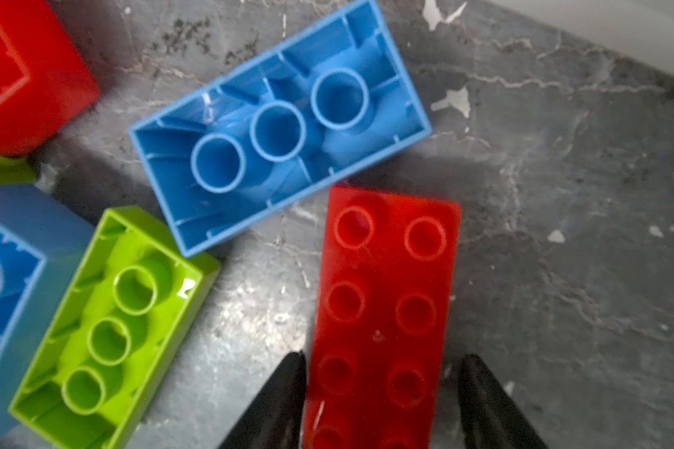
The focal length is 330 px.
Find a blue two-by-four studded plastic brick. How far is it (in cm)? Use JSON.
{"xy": [317, 109], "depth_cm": 7.5}
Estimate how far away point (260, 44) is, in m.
0.10
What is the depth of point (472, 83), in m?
0.09
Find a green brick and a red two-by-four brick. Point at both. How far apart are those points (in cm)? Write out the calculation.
Green brick: at (135, 293), depth: about 9.7 cm
Red two-by-four brick: at (389, 252), depth: about 7.7 cm
Gap in the image plane: about 7.5 cm
Depth gap = 9.7 - 7.7 = 2.0 cm
Distance = sqrt(gap in the image plane^2 + depth gap^2) = sqrt(7.5^2 + 2.0^2) = 7.8 cm
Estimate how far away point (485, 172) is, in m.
0.10
